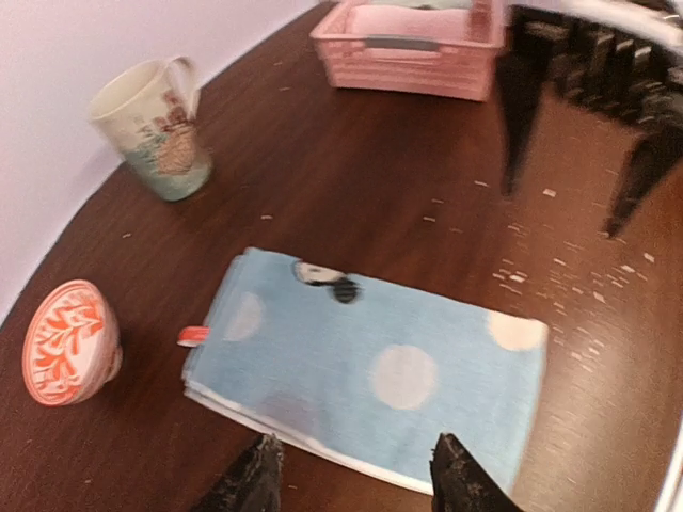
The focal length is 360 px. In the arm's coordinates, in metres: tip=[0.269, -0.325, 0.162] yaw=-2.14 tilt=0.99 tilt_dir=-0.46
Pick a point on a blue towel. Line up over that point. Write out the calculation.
Blue towel: at (356, 367)
Where the gripper would land: (387, 459)
Offset right in the image ~ -0.019 m
Offset up in the image ~ 0.064 m
Image right, in the arm's axes = (cos(yaw), sin(yaw)) = (cos(-2.14), sin(-2.14)) = (-0.539, -0.842)
Image up, in the arm's axes = (-sin(yaw), cos(yaw)) = (0.842, -0.539)
Move = offset right * image right + offset up * image up = -0.019 * (-0.539, -0.842) + 0.064 * (0.842, -0.539) = (0.064, -0.018) m
New position = tip + move = (0.269, -0.325) + (0.064, -0.018) = (0.333, -0.343) m
Distance to move = sqrt(0.064**2 + (-0.018)**2) = 0.066 m
Lined up before the move (within 0.02 m)? 0.066 >= 0.02, so no
